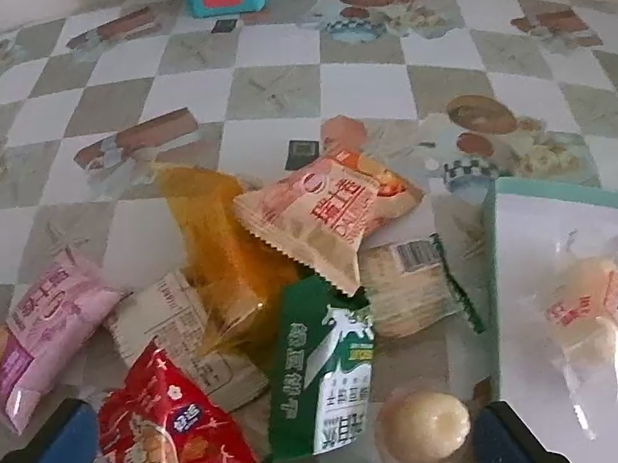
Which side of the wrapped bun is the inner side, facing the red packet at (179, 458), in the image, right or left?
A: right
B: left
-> B
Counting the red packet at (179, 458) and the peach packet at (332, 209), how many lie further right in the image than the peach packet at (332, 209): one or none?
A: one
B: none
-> B
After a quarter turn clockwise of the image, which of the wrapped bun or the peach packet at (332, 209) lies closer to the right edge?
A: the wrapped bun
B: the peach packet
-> B
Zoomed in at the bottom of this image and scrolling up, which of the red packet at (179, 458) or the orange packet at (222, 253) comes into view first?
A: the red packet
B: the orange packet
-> A
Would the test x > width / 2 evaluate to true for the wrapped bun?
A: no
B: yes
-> B
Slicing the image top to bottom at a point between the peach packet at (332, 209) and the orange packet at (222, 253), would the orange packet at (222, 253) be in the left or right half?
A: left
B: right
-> A
